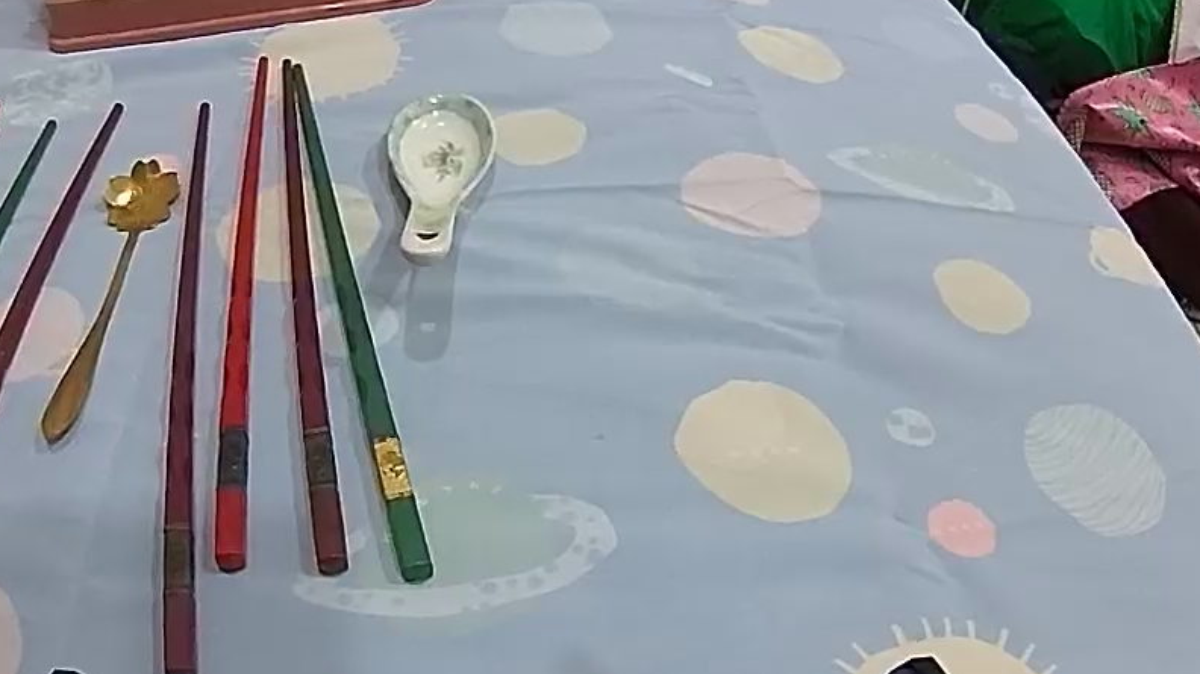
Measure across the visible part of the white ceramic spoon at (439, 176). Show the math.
Physical size ≈ 3.3 cm
Edges: (394, 183), (490, 170)
Apparent size = √((490 − 394)² + (183 − 170)²) = 97 px
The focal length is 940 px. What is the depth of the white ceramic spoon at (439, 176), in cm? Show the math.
Distance = focal length × physical size ÷ apparent size = 940 × 3.3 ÷ 97 = 32.0 cm
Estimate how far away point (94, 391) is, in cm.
25.3
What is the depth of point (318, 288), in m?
0.280
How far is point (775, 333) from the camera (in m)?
0.267
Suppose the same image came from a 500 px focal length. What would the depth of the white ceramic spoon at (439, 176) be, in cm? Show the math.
Distance = focal length × physical size ÷ apparent size = 500 × 3.3 ÷ 97 = 17.0 cm
